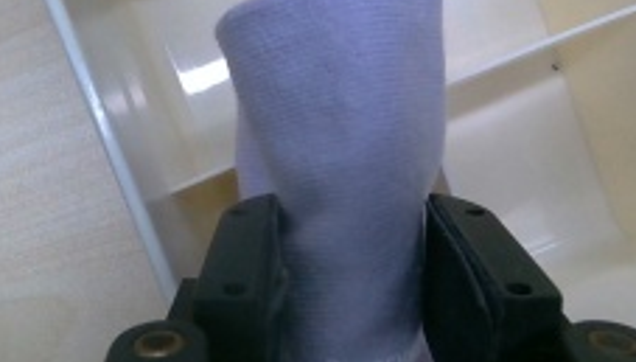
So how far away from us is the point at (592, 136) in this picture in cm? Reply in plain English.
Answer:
The z-distance from the camera to the point at (592, 136) is 18.0 cm.
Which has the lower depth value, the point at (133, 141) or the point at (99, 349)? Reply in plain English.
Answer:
In this photo, of the point at (133, 141) and the point at (99, 349), the one closer to the camera is the point at (133, 141).
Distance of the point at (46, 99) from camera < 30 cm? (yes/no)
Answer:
yes
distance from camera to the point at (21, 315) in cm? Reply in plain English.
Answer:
In camera coordinates, the point at (21, 315) has a depth of 17.1 cm.
